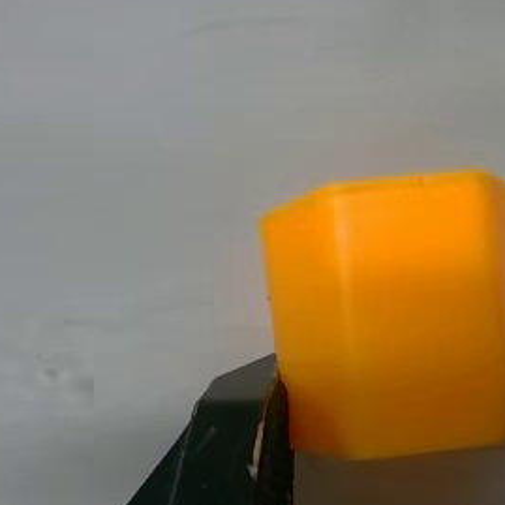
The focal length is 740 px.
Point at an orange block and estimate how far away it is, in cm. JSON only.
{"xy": [398, 276], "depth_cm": 7.8}
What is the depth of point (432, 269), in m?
0.078
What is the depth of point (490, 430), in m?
0.077
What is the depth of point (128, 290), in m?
0.103
